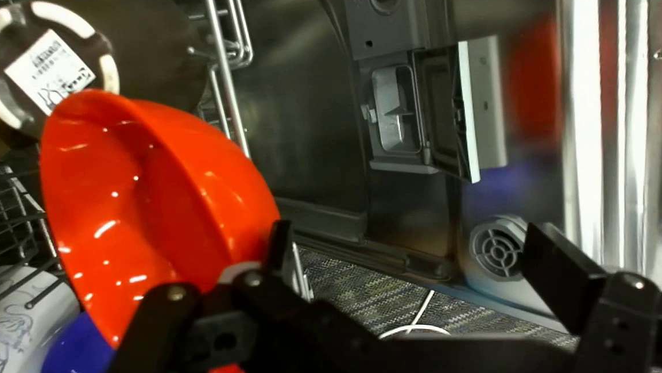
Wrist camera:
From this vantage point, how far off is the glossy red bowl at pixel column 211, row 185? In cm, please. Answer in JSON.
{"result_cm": 14.0}

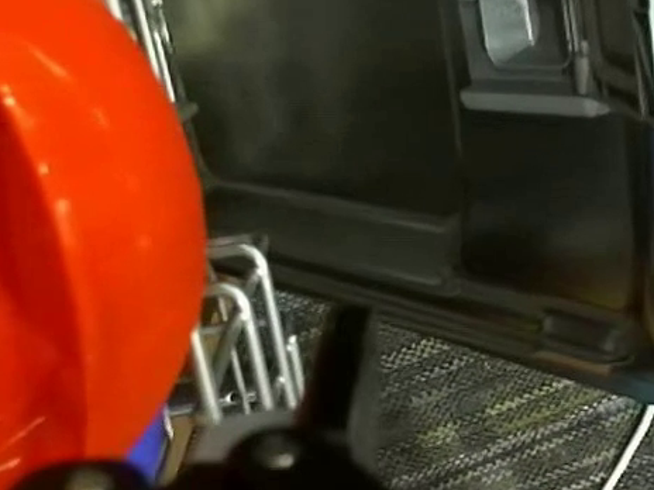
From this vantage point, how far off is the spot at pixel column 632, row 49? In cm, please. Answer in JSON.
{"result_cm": 33.3}

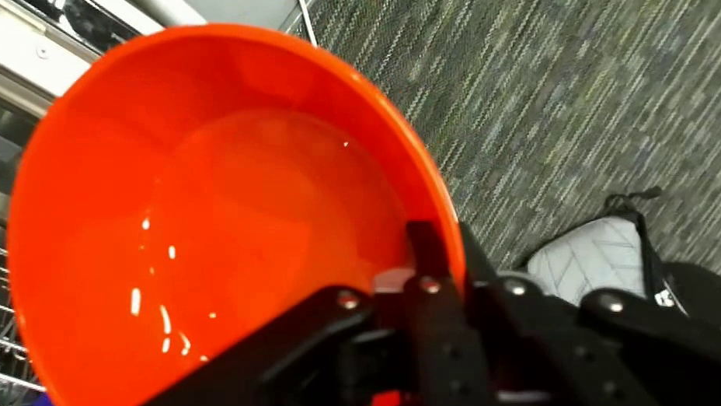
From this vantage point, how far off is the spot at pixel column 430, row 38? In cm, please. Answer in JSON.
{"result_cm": 124.9}

